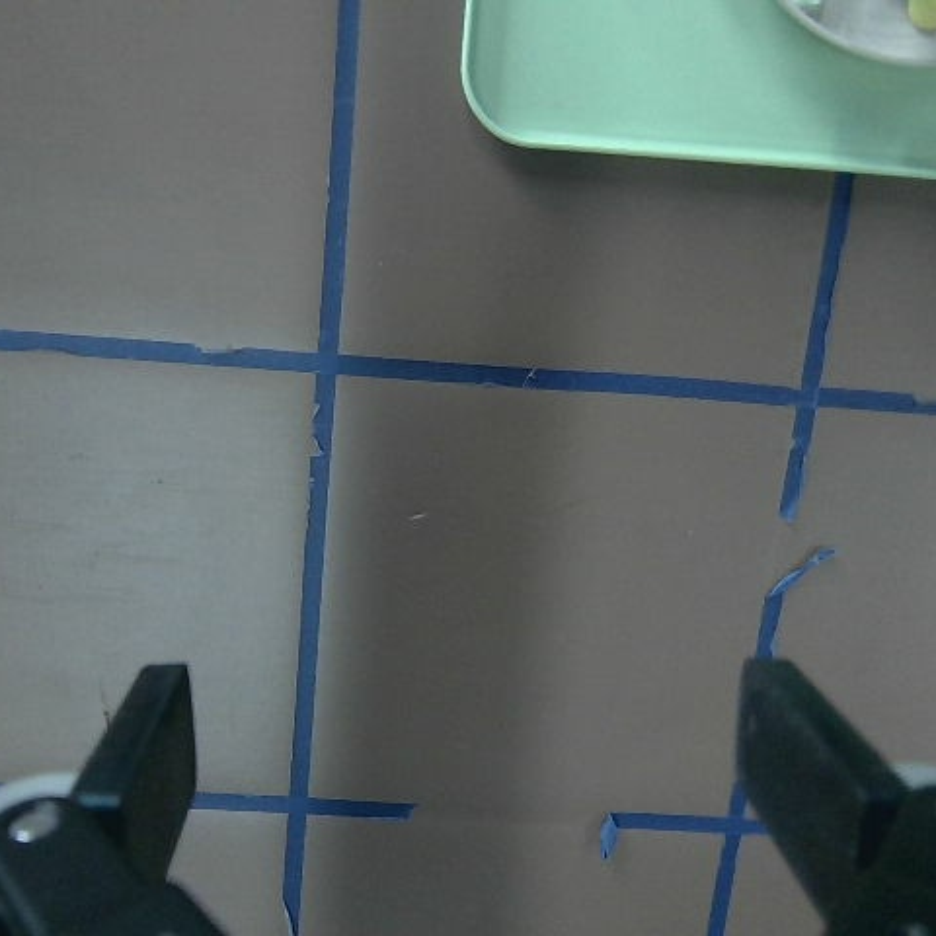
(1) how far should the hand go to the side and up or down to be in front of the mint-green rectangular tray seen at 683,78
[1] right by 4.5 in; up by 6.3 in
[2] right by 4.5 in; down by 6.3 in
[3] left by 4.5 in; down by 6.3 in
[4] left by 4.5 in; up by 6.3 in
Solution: 1
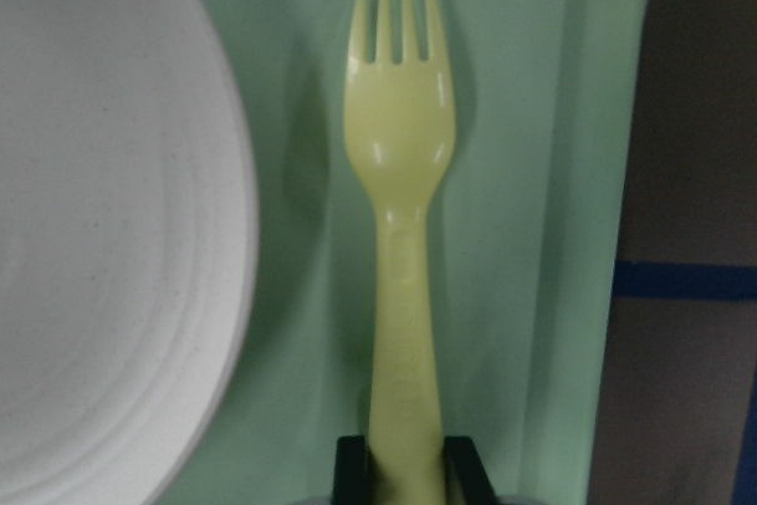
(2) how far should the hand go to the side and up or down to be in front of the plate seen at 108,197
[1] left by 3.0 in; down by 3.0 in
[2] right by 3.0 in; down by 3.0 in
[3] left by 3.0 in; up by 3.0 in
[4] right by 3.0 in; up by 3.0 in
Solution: 3
